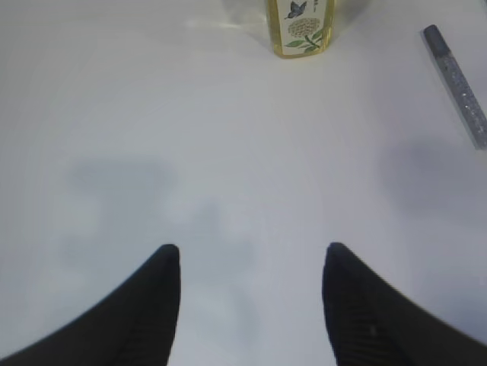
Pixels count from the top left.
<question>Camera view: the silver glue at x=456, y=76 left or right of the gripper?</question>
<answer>right</answer>
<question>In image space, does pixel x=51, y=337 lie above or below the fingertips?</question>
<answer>below</answer>
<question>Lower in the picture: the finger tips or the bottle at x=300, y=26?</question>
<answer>the finger tips</answer>
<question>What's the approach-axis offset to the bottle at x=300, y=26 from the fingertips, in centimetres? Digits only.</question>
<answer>26.8</answer>
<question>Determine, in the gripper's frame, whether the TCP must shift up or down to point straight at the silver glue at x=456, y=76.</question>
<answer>up</answer>
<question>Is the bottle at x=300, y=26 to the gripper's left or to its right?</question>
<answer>right</answer>
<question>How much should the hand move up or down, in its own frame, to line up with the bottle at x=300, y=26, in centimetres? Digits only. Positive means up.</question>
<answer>7.2</answer>
